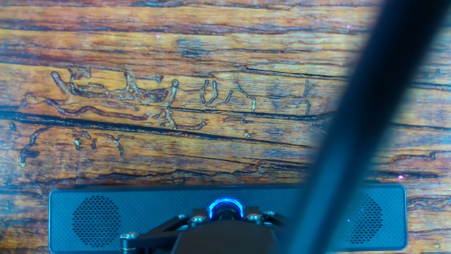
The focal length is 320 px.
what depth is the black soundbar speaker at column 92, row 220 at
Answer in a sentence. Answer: The camera is 28 centimetres from the black soundbar speaker at column 92, row 220.
